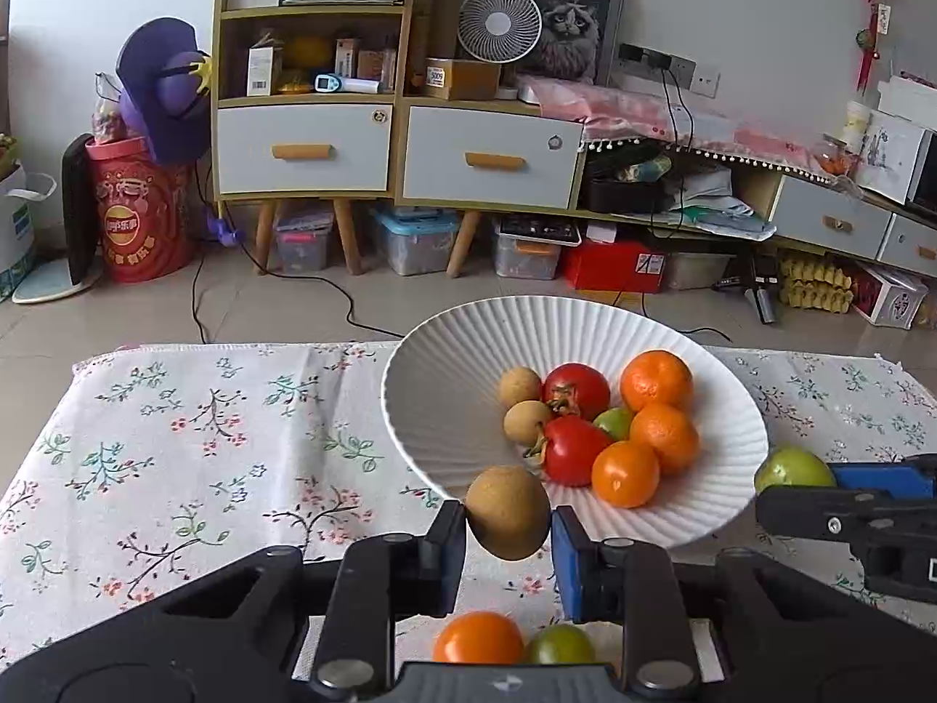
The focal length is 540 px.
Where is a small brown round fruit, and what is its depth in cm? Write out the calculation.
Pixel: (508, 512)
Opposite edges: (493, 467), (526, 558)
Span in the image = √((526 - 493)² + (558 - 467)²) = 97 px
Physical span ≈ 2.7 cm
Distance from the camera = focal length · physical span / span in the image = 540 · 2.7 / 97 = 15.0 cm
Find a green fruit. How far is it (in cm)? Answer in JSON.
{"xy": [793, 468], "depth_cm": 17.3}
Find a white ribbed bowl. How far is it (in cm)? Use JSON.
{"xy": [442, 358], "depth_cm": 30.9}
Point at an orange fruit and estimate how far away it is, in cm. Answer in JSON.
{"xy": [478, 637], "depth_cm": 18.4}
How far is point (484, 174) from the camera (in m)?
1.04
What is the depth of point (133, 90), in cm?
75.7
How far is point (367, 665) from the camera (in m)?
0.06
